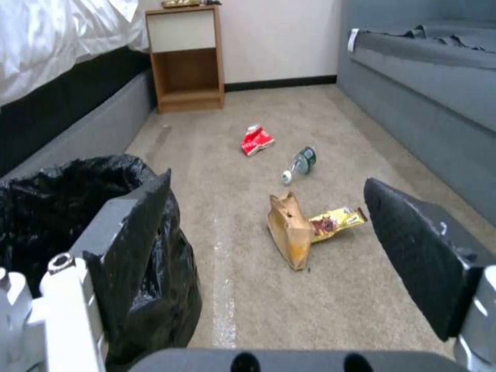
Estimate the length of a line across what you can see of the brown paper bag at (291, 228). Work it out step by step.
Real size ≈ 9.8 cm
Endpoints: (273, 239), (307, 220)
Size in pixels = sqrt((307 - 273)^2 + (239 - 220)^2) = 39 px
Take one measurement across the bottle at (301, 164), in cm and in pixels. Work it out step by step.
Real size ≈ 15.2 cm
Endpoints: (286, 185), (313, 150)
Size in pixels = sqrt((313 - 286)^2 + (185 - 150)^2) = 44 px
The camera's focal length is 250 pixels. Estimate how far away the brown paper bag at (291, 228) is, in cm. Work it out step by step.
Depth = focal length * real size / size in pixels = 250 * 9.8 / 39 = 62.8 cm
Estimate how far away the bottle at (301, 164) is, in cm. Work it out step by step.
Depth = focal length * real size / size in pixels = 250 * 15.2 / 44 = 86.4 cm
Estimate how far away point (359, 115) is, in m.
1.38
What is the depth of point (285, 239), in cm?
63.5
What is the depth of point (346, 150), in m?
1.08
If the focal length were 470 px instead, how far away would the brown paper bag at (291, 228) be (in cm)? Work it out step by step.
Depth = focal length * real size / size in pixels = 470 * 9.8 / 39 = 118.1 cm
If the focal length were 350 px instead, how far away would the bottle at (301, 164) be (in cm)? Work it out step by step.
Depth = focal length * real size / size in pixels = 350 * 15.2 / 44 = 120.9 cm
